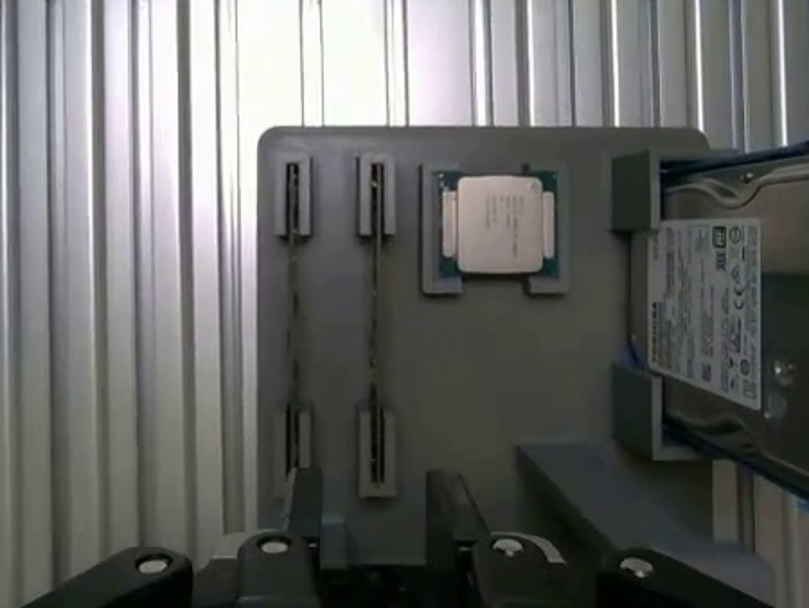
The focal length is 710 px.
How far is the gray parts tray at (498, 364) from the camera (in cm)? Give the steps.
Real size ~ 17.4 cm
Edge pixels: (482, 128), (482, 511)
Apparent size = 511 - 128 = 383 px
Distance = focal length * real size / apparent size = 710 * 17.4 / 383 = 32.3 cm
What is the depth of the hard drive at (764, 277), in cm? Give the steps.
Real size ~ 10.1 cm
Edge pixels: (764, 160), (764, 475)
Apparent size = 475 - 160 = 315 px
Distance = focal length * real size / apparent size = 710 * 10.1 / 315 = 22.8 cm
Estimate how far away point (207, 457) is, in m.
0.33
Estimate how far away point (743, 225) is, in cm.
23.4
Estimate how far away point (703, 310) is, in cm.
25.6
